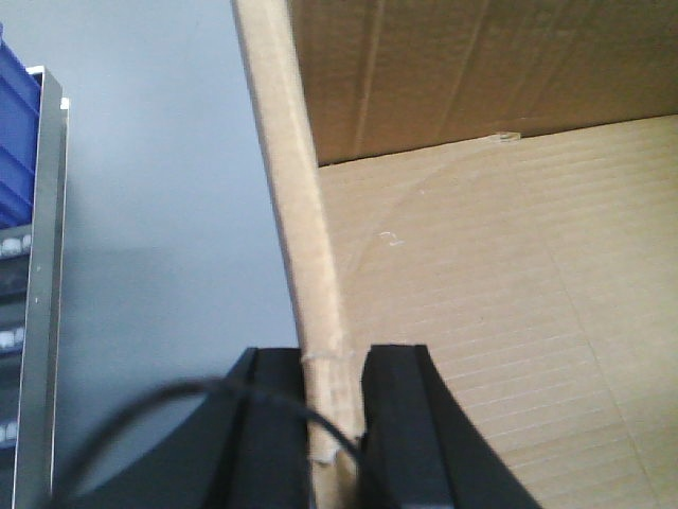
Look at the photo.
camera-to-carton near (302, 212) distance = 4.2 inches.
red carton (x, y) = Red carton not visible.
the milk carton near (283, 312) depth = No milk carton in view.
